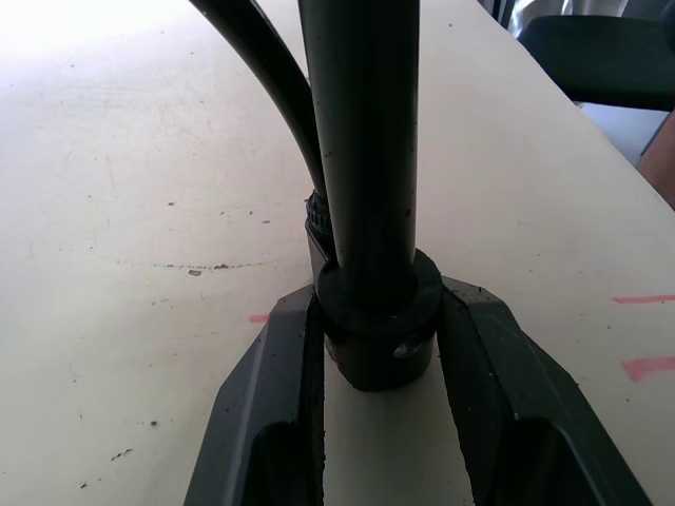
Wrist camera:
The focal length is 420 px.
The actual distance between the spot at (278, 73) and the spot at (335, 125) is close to 1.7 cm.
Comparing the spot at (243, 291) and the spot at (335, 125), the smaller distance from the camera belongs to the spot at (335, 125).
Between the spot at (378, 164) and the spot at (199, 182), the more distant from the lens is the spot at (199, 182).
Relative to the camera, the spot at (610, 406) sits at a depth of 9.5 cm.
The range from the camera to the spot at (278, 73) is 7.1 cm.
